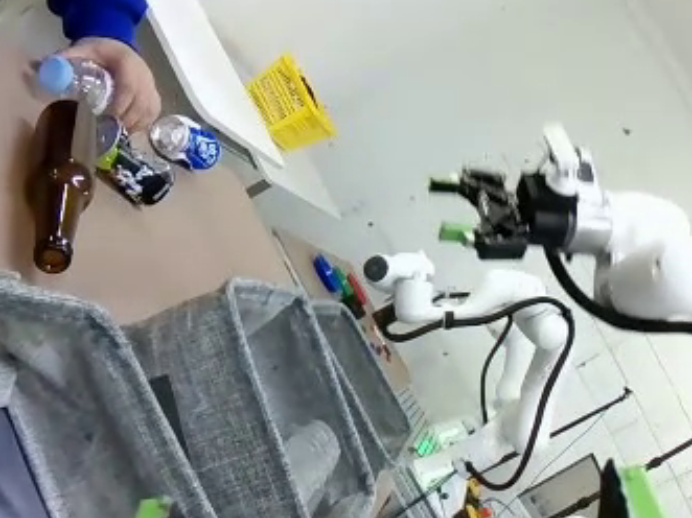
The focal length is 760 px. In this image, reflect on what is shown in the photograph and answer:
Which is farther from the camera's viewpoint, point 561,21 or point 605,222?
point 561,21

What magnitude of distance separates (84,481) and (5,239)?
179 millimetres

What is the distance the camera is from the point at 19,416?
1.283 feet

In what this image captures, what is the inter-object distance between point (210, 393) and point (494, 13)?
3.14m

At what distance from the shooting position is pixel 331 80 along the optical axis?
3.13m

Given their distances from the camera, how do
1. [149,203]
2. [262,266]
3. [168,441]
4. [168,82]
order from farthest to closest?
[168,82]
[262,266]
[149,203]
[168,441]

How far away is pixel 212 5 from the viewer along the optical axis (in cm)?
217.9

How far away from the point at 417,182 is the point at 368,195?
0.23 metres

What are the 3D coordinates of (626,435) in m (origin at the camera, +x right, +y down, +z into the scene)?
(1.307, 0.815, 3.302)

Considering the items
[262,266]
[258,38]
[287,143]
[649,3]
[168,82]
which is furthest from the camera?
[649,3]

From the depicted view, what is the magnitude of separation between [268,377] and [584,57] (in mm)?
3097

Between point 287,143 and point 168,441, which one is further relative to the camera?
point 287,143

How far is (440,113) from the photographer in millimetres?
3511

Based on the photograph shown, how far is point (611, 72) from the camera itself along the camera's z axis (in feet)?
11.00

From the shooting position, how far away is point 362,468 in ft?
2.37

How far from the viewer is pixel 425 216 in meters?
3.51

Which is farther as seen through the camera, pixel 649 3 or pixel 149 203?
pixel 649 3

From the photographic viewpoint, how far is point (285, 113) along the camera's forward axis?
2.11 meters

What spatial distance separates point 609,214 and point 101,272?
575mm

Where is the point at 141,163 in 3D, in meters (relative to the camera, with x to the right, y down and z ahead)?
(-0.206, -0.097, 0.741)

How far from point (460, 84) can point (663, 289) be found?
2.83 metres

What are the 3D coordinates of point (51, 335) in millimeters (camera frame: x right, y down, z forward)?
(-165, 41, 400)

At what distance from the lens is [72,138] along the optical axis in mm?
549
